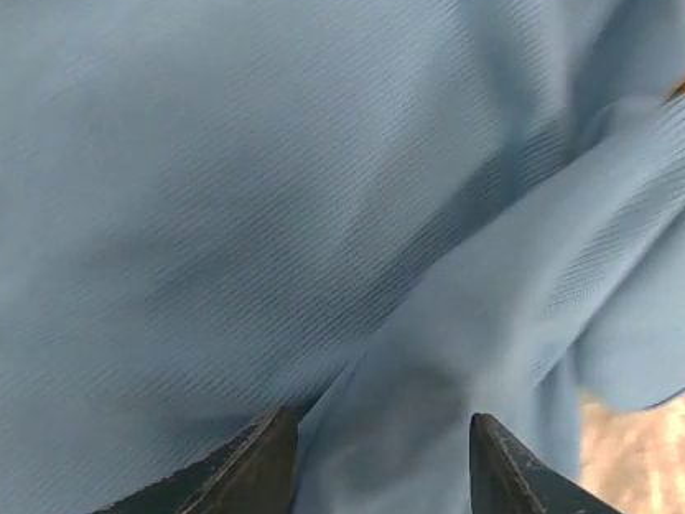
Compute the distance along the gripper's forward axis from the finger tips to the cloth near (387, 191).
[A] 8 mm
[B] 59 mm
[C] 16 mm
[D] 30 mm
B
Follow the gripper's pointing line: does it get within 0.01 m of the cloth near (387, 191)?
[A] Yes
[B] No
B
